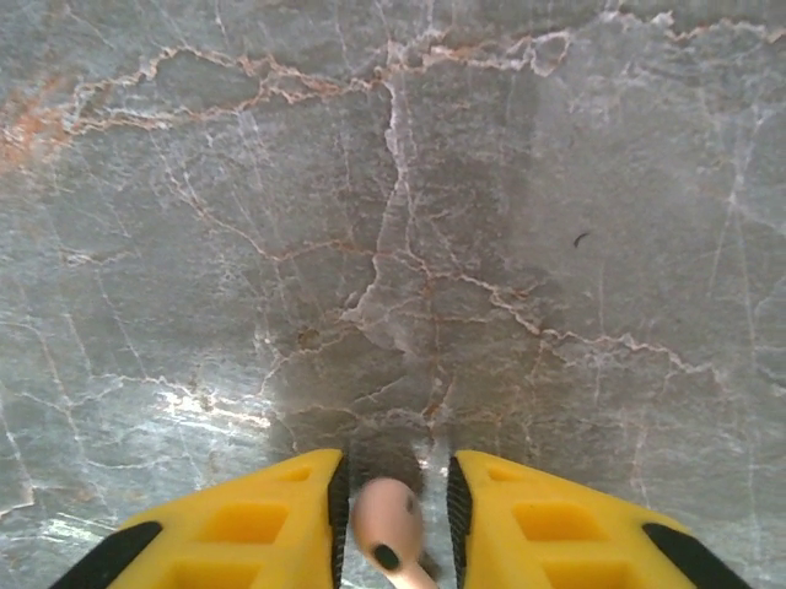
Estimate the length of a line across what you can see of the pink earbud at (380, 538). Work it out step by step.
Real size ≈ 1.2 cm
Edge pixels: (357, 543), (422, 530)
Apparent size = sqrt((422 - 357)^2 + (543 - 530)^2) = 66 px
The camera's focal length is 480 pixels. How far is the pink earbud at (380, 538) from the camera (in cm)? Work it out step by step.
Distance = focal length * real size / apparent size = 480 * 1.2 / 66 = 8.7 cm
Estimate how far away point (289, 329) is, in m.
0.087
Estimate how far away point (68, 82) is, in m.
0.077
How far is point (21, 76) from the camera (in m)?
0.077
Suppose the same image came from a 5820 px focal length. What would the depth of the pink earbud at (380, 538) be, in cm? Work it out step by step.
Distance = focal length * real size / apparent size = 5820 * 1.2 / 66 = 105.8 cm
